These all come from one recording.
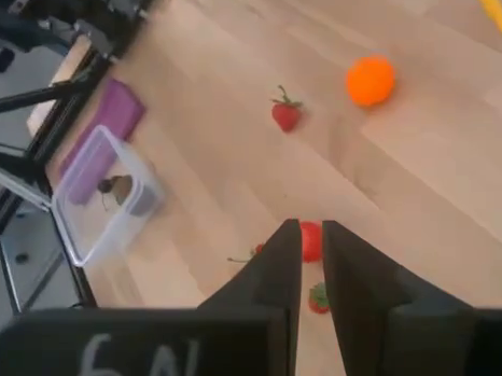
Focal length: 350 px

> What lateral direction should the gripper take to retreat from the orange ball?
left
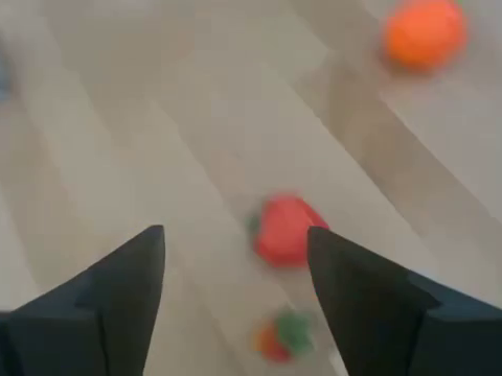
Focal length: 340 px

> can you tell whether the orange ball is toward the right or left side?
right
